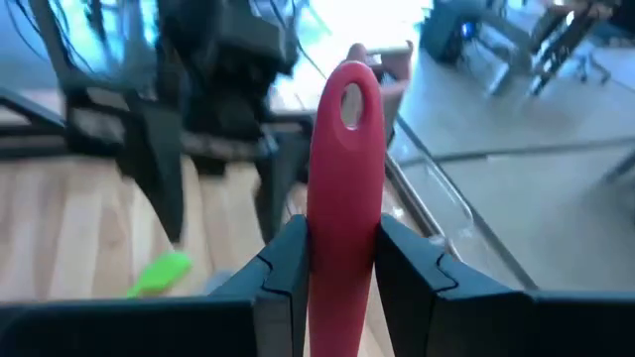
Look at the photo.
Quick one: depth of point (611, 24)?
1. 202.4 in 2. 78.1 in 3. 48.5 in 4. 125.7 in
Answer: 4
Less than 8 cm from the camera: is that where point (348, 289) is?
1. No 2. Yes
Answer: 1
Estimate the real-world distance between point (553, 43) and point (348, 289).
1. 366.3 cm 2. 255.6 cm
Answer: 1
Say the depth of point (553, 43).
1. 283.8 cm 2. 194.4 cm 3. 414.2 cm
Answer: 1
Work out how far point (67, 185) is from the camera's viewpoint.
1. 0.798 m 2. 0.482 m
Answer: 2
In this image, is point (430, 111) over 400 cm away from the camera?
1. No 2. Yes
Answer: 1
